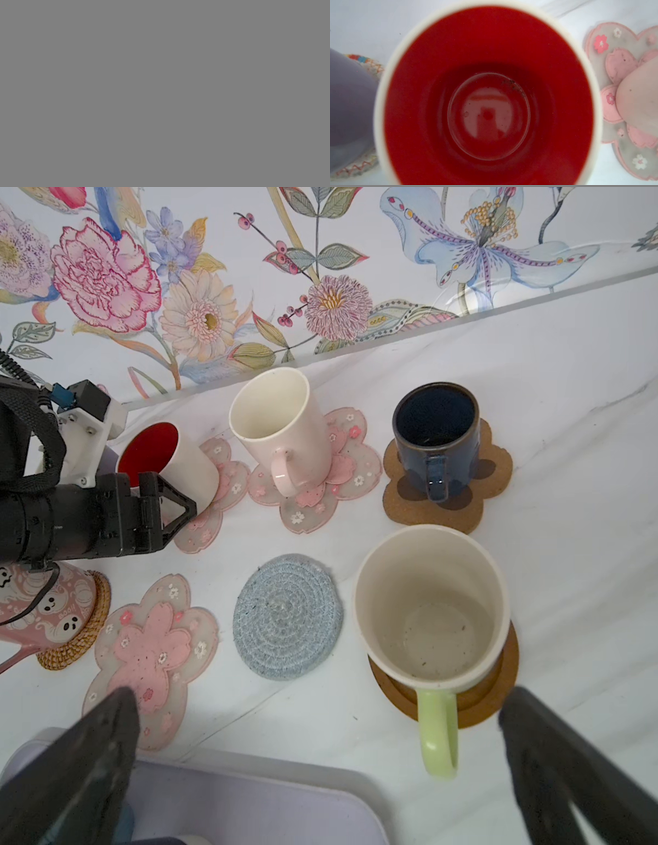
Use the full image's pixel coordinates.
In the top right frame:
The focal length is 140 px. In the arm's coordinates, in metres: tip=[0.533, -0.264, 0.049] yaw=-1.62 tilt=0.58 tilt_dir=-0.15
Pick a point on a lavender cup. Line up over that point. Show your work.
Lavender cup: at (335, 112)
Spot straight below the gripper: (491, 166)
Offset right in the picture ≈ -0.083 m
Offset up in the picture ≈ 0.045 m
Picture right, in the arm's axes = (cos(yaw), sin(yaw)) = (cos(-1.62), sin(-1.62)) = (-0.049, -0.999)
Picture up, in the arm's axes = (-sin(yaw), cos(yaw)) = (0.999, -0.049)
Move = offset right × picture right + offset up × picture up = -0.083 × (-0.049, -0.999) + 0.045 × (0.999, -0.049) = (0.049, 0.081) m
Goal = tip + move = (0.533, -0.264) + (0.049, 0.081) = (0.582, -0.183) m
Length of the move = √(0.049² + 0.081²) = 0.095 m
Lined up to begin with (within 0.02 m)? 0.095 ≥ 0.02, so no
